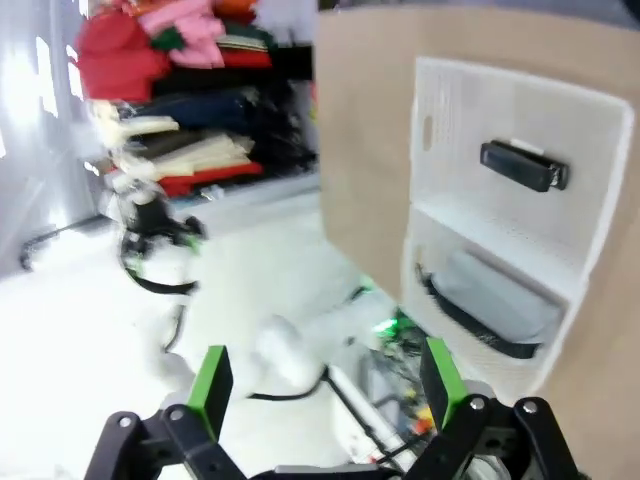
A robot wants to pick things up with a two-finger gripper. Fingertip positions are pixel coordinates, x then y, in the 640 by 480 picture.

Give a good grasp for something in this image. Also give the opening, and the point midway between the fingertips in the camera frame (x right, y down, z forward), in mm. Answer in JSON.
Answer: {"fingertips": [[509, 182], [539, 146]], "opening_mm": 69, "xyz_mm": [250, -100, 392]}

